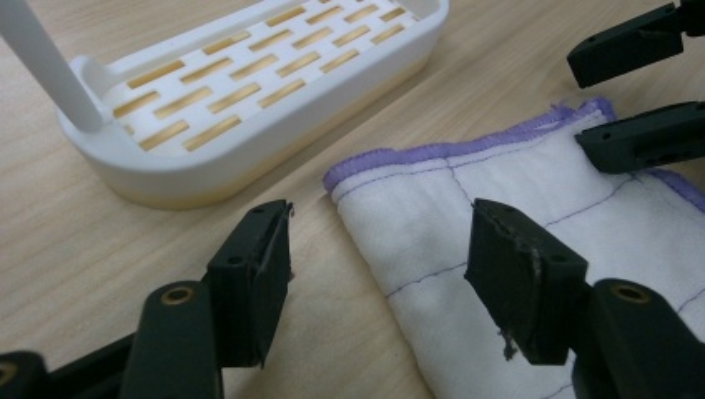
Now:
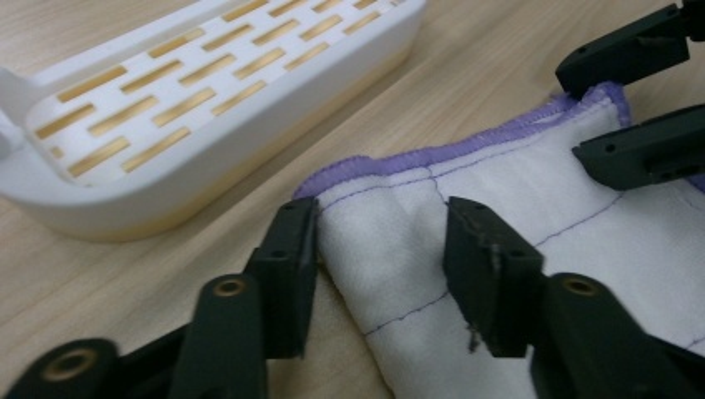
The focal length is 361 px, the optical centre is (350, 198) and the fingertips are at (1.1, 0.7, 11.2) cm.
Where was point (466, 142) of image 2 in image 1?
[477, 141]
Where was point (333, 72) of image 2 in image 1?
[363, 75]
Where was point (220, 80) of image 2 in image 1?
[264, 77]
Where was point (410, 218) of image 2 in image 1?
[428, 199]
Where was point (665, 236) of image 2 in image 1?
[647, 230]
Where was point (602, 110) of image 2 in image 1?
[594, 120]
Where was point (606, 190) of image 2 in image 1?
[597, 187]
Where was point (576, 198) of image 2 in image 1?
[572, 192]
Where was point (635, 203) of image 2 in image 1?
[623, 200]
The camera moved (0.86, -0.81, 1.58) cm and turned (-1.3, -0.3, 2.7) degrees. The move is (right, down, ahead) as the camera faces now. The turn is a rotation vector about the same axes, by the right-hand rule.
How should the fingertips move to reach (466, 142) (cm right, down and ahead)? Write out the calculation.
In image 1: (477, 141)
Lens distortion: small
With the camera's turn undone = (477, 141) rotated by (1.3, 0.3, -2.7) degrees = (477, 126)
Disparity in y = 126 - 142 = -16 px
Pixels from centre = 126 - 198 = -72 px
Depth = (focal length × move down - pixels from centre × move ahead) / disparity = (361 × (-0.81) - (-72) × 1.58) / (-16) = (-292.41 - (-113.76)) / (-16) = -178.65 / (-16) = 11.2 cm
Right of the camera = (x - centre x) × depth / focal length = (466 - 350) × 11.2 / 361 = 3.6 cm
Down from the camera = (y - centre y) × depth / focal length = (142 - 198) × 11.2 / 361 = -1.7 cm
Offset = (right, down, depth) - fingertips = (3.6, -1.7, 11.2) - (1.1, 0.7, 11.2) = (2.5, -2.4, 0.0) cm
Between the fingers? no
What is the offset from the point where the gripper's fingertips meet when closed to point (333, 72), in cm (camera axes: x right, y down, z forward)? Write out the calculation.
In image 1: (363, 75)
Lens distortion: small
With the camera's turn undone = (363, 75) rotated by (1.3, 0.3, -2.7) degrees = (359, 65)
Disparity in x = 359 - 333 = 26 px
Pixels from centre = 359 - 350 = 9 px
Depth = (focal length × move right - pixels from centre × move ahead) / disparity = (361 × 0.86 - 9 × 1.58) / 26 = (310.46 - 14.22) / 26 = 296.24 / 26 = 11.4 cm
Right of the camera = (x - centre x) × depth / focal length = (333 - 350) × 11.4 / 361 = -0.5 cm
Down from the camera = (y - centre y) × depth / focal length = (72 - 198) × 11.4 / 361 = -4.0 cm
Offset = (right, down, depth) - fingertips = (-0.5, -4.0, 11.4) - (1.1, 0.7, 11.2) = (-1.6, -4.7, 0.2) cm
Between the fingers? no
